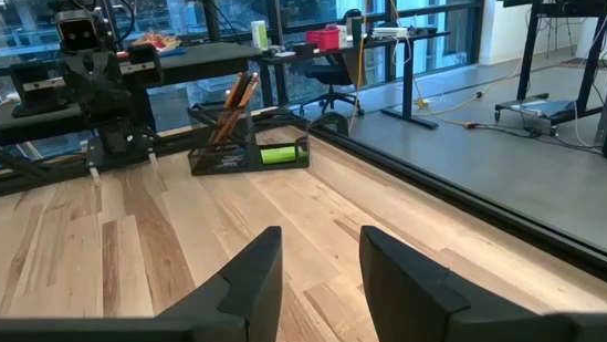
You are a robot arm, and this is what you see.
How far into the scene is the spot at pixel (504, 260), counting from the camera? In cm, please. That's 35.2 centimeters.
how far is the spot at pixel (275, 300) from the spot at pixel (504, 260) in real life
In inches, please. It's about 13.4 inches.
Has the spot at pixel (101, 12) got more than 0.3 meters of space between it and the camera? yes
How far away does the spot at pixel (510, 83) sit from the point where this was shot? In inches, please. 158.9 inches from the camera.
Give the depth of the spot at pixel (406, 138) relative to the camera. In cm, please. Looks like 290.2 centimeters.
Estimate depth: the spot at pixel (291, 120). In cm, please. Estimated at 79.2 centimeters.
